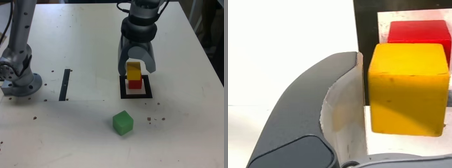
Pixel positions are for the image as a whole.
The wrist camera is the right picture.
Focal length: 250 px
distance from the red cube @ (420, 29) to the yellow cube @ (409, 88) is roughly 0.062 m
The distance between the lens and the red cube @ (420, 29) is 0.168 m.
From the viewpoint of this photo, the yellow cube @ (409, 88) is 0.125 m away.
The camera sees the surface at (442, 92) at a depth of 0.121 m.
